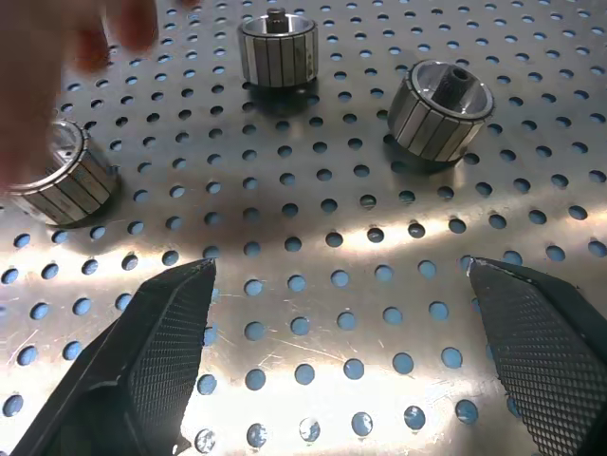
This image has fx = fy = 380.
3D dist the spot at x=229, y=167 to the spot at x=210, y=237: 3.5 centimeters
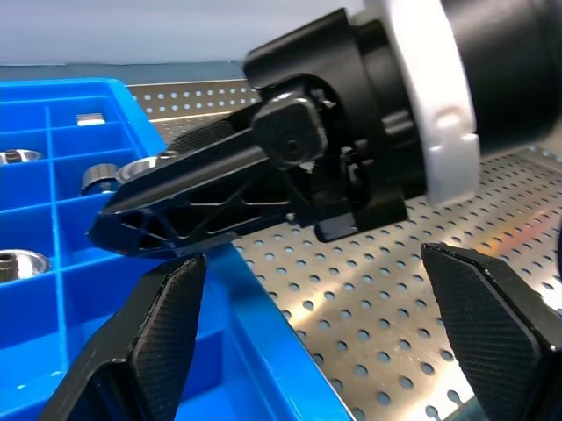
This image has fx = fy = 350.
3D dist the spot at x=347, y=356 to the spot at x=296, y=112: 19.1 centimeters
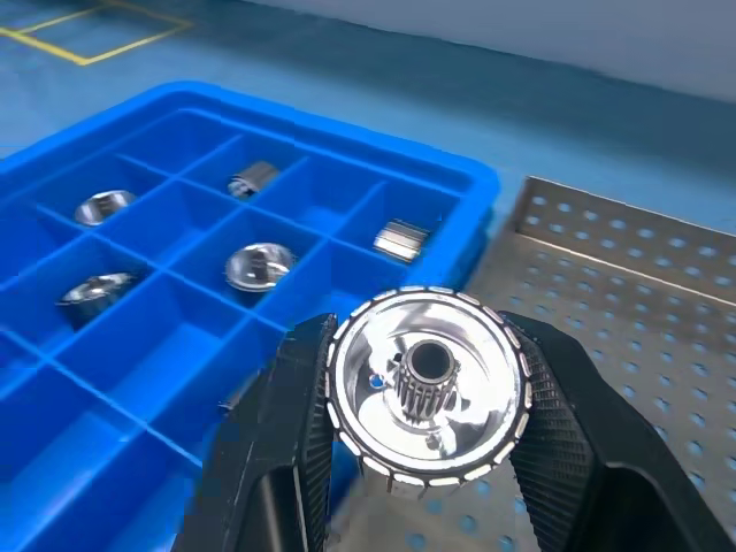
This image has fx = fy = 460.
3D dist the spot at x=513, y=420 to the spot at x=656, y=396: 19.2 centimeters
